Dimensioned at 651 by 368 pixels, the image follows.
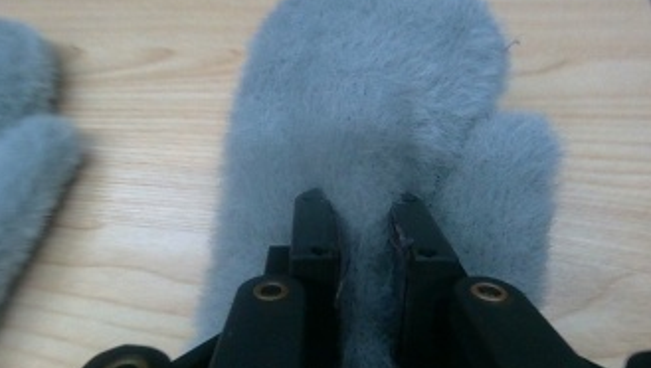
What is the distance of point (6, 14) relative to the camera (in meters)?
0.239

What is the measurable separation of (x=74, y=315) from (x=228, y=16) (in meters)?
0.159

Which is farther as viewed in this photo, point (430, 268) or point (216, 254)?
point (216, 254)

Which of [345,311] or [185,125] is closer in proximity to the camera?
[345,311]

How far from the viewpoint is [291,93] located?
0.409ft

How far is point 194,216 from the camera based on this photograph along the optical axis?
0.549 ft

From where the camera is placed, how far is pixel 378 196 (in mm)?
98

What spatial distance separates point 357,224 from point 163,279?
0.305ft

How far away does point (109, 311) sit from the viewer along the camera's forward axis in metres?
0.150

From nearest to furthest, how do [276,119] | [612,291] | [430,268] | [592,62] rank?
[430,268] < [276,119] < [612,291] < [592,62]

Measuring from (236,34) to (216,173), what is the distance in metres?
0.081

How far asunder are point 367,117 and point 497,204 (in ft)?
0.126

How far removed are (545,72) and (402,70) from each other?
11.0cm

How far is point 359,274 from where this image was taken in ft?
0.297

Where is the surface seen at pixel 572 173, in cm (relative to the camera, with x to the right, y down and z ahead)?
(9.5, -0.4, 16.8)

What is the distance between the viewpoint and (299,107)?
0.121m

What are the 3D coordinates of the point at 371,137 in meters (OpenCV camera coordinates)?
(0.011, -0.011, 0.105)

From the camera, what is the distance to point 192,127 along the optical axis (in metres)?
0.190

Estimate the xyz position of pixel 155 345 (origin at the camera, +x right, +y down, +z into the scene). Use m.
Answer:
(-0.058, 0.055, 0.143)

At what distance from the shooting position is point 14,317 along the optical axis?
0.150m

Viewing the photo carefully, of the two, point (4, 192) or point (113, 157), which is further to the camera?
point (113, 157)

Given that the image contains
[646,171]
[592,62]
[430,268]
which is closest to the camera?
[430,268]
